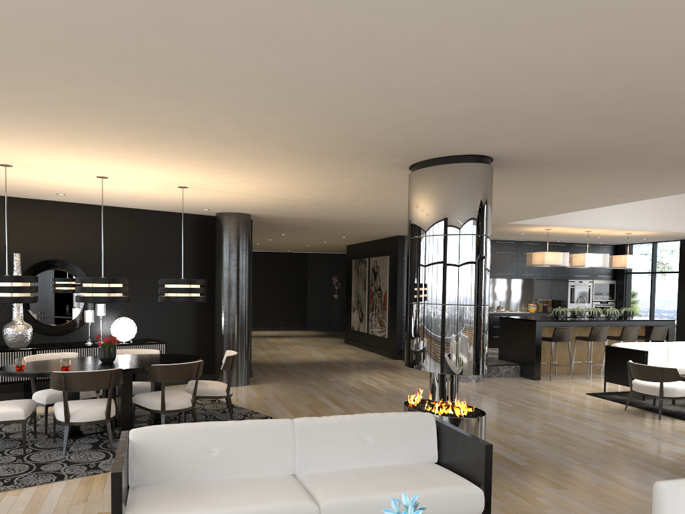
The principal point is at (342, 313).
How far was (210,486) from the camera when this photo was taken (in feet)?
10.9

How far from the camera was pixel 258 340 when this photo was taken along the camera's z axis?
1680cm

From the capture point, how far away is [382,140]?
176 inches

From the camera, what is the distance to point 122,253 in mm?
8784

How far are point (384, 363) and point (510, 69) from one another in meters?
9.66

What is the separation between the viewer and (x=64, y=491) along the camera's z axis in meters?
4.60

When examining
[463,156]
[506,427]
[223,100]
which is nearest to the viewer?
[223,100]

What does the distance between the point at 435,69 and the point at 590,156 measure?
8.14 feet

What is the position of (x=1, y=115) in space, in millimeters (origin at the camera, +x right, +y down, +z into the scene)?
(-2280, -1325, 3951)

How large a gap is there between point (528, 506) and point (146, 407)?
3.87 meters

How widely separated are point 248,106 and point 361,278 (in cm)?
1153

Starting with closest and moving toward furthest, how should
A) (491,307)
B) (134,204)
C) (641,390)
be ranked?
(641,390) < (134,204) < (491,307)

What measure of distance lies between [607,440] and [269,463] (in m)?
4.39

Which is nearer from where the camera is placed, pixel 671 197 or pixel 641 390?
pixel 641 390

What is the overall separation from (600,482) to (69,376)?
15.7 ft

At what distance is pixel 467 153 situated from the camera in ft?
16.0

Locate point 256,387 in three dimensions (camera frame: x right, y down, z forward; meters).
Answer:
(-1.36, 1.16, 9.34)

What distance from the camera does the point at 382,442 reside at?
379 centimetres

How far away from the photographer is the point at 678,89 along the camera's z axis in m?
3.22

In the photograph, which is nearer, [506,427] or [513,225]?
[506,427]

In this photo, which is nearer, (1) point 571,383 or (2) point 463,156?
(2) point 463,156

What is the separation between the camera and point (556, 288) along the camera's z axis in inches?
578

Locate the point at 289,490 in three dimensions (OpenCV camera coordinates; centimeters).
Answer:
(-29, 97, 324)
